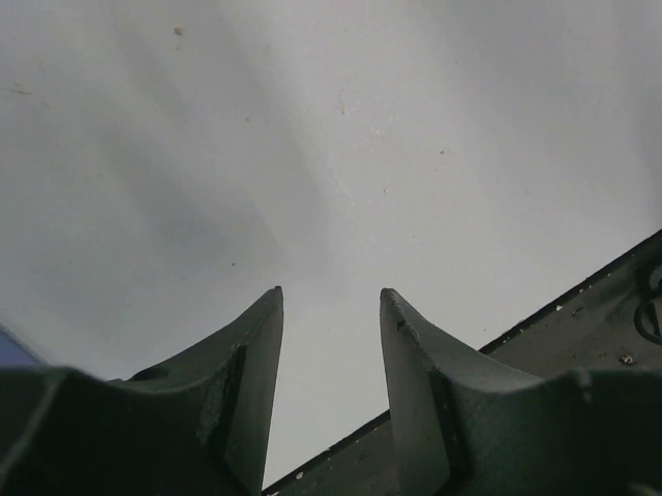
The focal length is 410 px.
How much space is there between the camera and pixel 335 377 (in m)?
0.252

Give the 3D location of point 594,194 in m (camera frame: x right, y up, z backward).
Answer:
(0.172, 0.037, -0.265)

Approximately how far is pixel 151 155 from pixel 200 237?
45 millimetres

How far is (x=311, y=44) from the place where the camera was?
0.194 meters

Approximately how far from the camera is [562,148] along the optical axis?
0.248 metres

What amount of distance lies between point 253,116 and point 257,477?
15.6cm

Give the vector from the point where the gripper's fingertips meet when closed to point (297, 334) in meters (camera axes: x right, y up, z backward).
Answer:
(-0.020, -0.031, -0.087)

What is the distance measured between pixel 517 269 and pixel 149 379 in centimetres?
24.8

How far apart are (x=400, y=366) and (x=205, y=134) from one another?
0.146 meters

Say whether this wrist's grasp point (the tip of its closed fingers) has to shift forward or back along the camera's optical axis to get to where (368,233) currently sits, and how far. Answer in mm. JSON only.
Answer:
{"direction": "forward", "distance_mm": 80}

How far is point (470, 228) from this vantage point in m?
0.247

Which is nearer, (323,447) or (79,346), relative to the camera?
(79,346)

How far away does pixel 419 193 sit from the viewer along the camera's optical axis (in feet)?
0.758

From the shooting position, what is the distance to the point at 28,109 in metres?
0.171

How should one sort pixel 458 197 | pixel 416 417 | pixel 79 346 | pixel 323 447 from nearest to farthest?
pixel 416 417 < pixel 79 346 < pixel 458 197 < pixel 323 447

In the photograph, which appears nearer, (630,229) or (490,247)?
(490,247)

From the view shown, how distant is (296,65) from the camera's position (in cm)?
19.5

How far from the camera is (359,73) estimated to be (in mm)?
204

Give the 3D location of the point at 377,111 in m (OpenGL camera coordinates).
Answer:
(0.022, 0.073, -0.211)

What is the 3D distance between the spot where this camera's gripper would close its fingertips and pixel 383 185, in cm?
9.7

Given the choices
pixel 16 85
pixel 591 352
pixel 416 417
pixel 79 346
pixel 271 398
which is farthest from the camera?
pixel 591 352

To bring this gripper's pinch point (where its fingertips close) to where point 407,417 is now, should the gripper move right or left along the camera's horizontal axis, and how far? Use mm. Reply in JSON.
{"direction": "right", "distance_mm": 20}

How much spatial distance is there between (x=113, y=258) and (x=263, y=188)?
3.20 inches

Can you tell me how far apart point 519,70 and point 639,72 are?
0.285ft

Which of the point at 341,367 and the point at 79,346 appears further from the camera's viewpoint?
the point at 341,367

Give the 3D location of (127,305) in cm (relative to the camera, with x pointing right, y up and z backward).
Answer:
(-10.6, -2.8, -20.6)

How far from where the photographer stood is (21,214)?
7.16 inches
